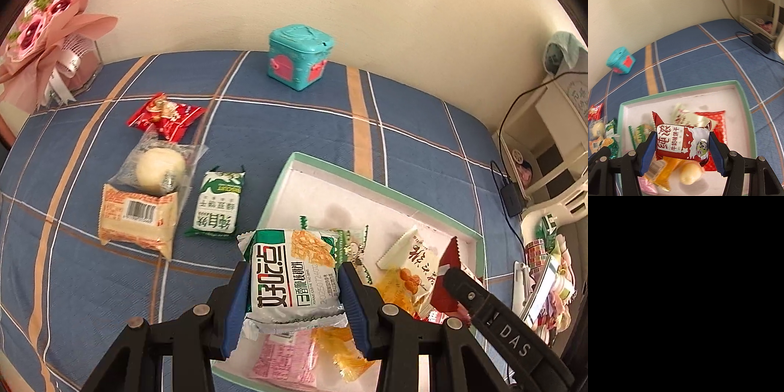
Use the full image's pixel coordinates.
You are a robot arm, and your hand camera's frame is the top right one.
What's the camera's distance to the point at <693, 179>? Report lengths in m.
0.127m
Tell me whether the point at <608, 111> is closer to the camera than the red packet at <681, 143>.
No
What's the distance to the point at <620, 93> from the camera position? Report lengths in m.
0.295m
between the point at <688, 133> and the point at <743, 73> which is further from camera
The point at <743, 73>
